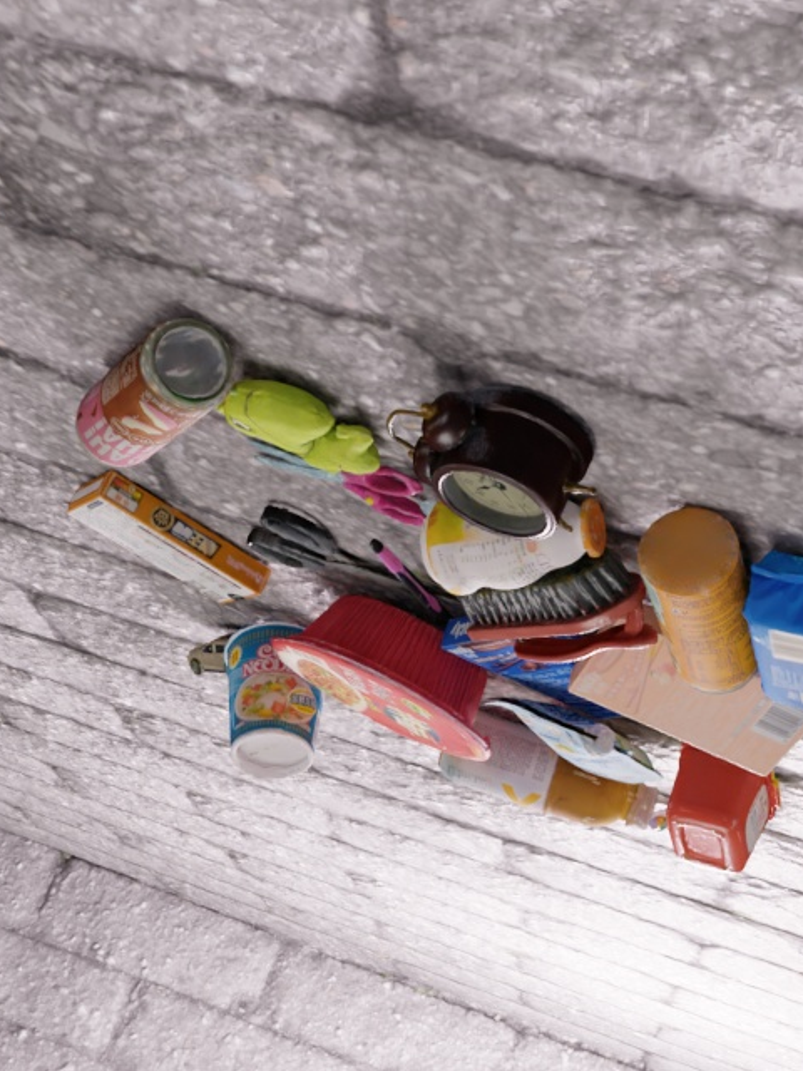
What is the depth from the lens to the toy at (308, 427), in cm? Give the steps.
Edge pixels: (226, 394), (380, 466)
Actual span across the line of sight ≈ 10.4 cm
Span in the image = sqrt((380 - 226)^2 + (466 - 394)^2) = 170 px
Focal length ≈ 1540 px
Depth = focal length * actual span / span in the image = 1540 * 10.4 / 170 = 94.2 cm
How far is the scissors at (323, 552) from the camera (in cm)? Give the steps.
Edge pixels: (253, 525), (458, 607)
Actual span across the line of sight ≈ 16.4 cm
Span in the image = sqrt((458 - 253)^2 + (607 - 525)^2) = 221 px
Depth = focal length * actual span / span in the image = 1540 * 16.4 / 221 = 114.3 cm
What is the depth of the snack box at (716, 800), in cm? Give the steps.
Edge pixels: (674, 779), (775, 815)
Actual span across the line of sight ≈ 8.4 cm
Span in the image = sqrt((775 - 674)^2 + (815 - 779)^2) = 107 px
Depth = focal length * actual span / span in the image = 1540 * 8.4 / 107 = 120.9 cm
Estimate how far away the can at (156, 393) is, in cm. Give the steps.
Edge pixels: (91, 454), (221, 333)
Actual span across the line of sight ≈ 11.0 cm
Span in the image = sqrt((221 - 91)^2 + (454 - 333)^2) = 178 px
Depth = focal length * actual span / span in the image = 1540 * 11.0 / 178 = 95.2 cm
